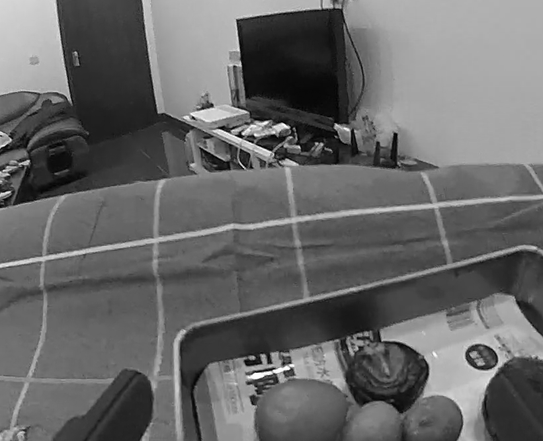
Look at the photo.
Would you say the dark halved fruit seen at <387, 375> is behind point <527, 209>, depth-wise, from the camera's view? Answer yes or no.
No.
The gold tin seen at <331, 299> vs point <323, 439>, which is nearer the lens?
Point <323, 439>.
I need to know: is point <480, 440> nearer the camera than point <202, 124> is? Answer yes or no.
Yes.
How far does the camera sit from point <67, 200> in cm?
28.5 cm.
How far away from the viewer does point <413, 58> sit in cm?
125.1 cm.
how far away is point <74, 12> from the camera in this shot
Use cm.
339.7 cm.
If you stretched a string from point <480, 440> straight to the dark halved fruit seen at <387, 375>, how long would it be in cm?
5.5 cm.
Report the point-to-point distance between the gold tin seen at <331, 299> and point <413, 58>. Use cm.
130.2 cm.
